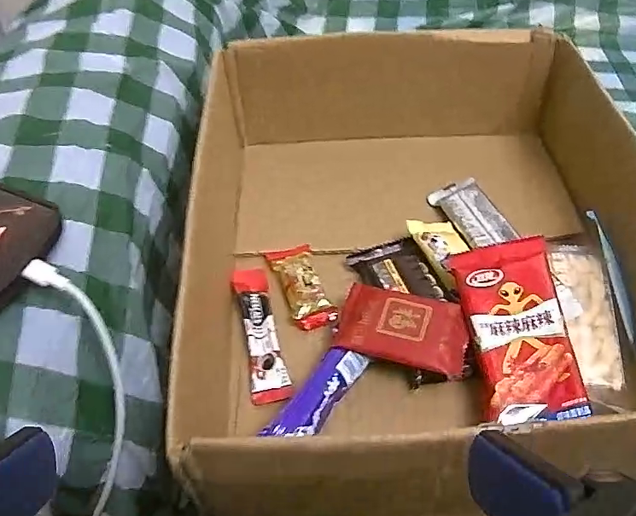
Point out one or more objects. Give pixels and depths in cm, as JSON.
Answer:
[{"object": "purple bar", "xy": [312, 397], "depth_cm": 34.2}, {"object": "box", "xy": [445, 488], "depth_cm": 27.3}]

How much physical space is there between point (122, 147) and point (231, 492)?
0.220 metres

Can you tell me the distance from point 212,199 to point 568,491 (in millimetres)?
326

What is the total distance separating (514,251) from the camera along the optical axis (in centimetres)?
38.9

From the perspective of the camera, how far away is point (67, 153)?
0.351 meters

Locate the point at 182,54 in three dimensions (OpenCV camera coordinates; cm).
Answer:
(-10.6, -16.3, 47.9)

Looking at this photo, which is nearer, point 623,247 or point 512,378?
point 512,378

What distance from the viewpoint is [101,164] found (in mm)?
357

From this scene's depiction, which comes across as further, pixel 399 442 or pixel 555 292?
pixel 555 292

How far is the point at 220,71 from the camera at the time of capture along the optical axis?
459mm

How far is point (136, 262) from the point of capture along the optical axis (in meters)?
0.348

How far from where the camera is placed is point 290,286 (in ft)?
1.386

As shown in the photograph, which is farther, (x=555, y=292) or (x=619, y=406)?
(x=555, y=292)

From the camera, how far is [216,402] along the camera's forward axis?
0.333 m

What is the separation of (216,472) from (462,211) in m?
0.272

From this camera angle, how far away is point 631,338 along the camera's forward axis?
0.362 m

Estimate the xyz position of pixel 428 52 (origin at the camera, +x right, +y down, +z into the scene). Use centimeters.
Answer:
(8.8, -16.2, 47.9)

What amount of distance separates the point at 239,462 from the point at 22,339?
117 mm
